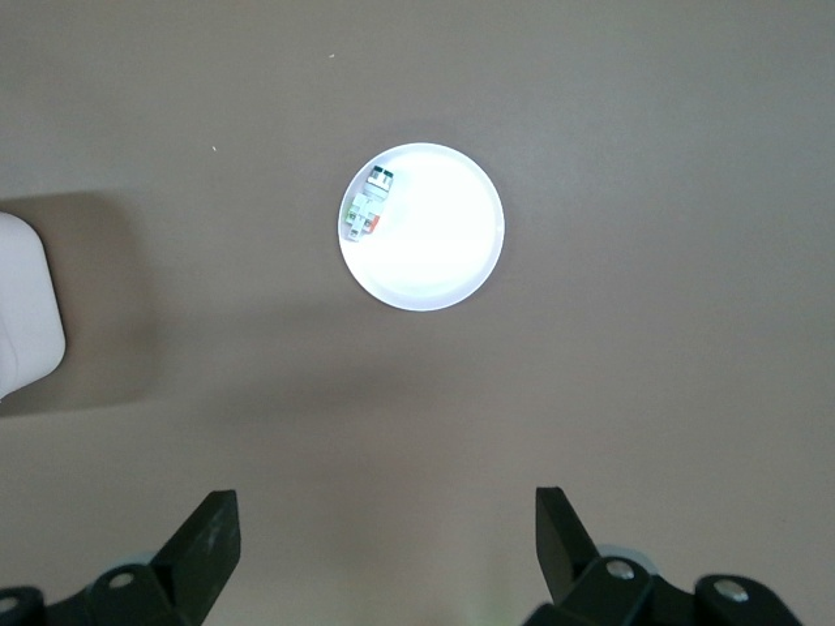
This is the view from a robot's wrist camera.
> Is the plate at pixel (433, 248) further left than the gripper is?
no
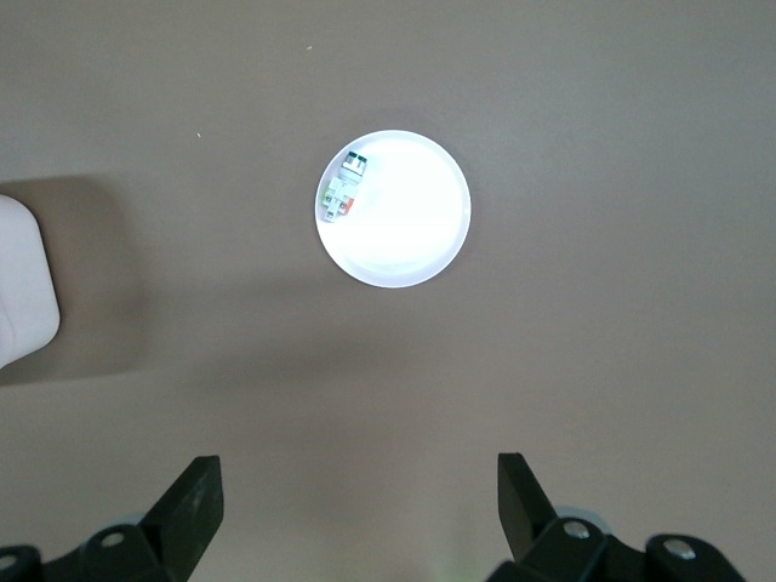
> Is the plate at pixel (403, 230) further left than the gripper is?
no
